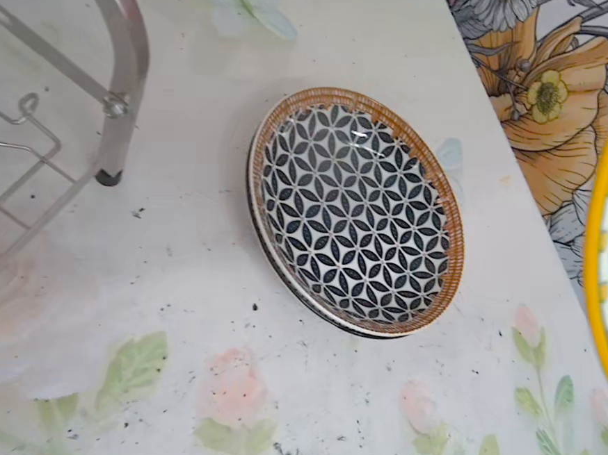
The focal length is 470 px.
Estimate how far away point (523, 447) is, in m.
0.441
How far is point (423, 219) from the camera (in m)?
0.433
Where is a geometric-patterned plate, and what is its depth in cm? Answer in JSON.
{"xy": [357, 213], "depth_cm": 40.7}
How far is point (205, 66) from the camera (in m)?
0.390
